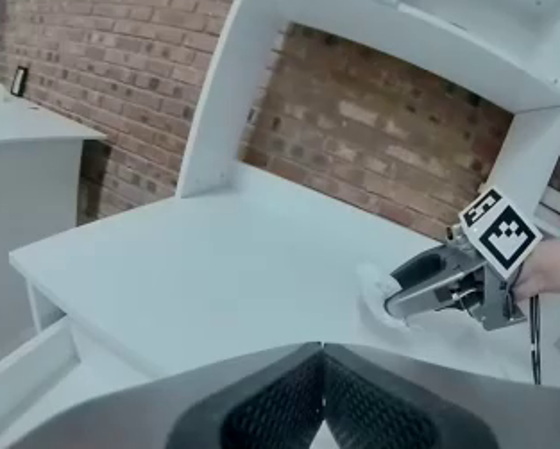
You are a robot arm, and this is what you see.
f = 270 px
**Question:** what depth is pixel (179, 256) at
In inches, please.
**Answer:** Its depth is about 15.9 in.

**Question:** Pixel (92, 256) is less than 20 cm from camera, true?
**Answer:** No.

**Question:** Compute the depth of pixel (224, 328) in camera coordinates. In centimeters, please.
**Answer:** Close to 30.3 cm.

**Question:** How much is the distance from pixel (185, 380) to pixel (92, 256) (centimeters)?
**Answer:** roughly 33.5 cm

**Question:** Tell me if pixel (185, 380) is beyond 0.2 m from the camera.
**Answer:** No.

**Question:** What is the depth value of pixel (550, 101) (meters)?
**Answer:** Estimated at 0.363 m.

